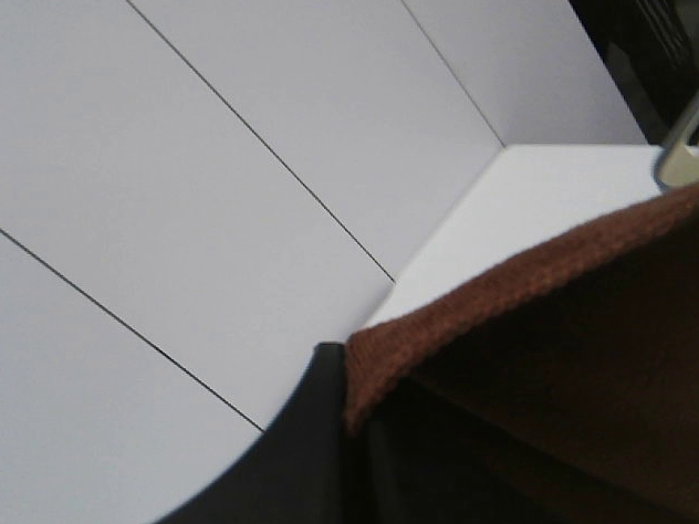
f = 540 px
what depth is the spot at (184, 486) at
About 98.2 cm from the camera.
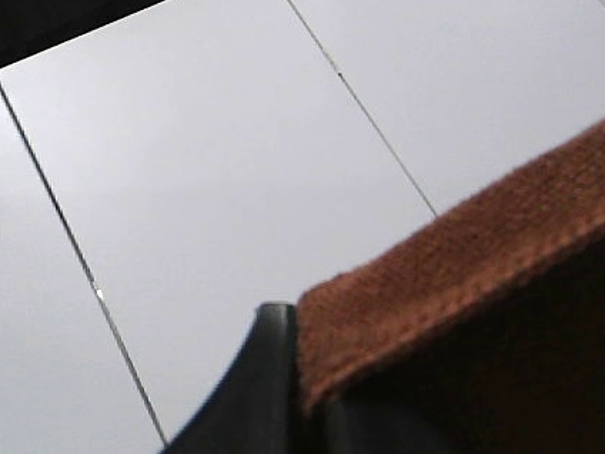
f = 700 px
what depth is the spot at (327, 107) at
About 80.8 cm from the camera.
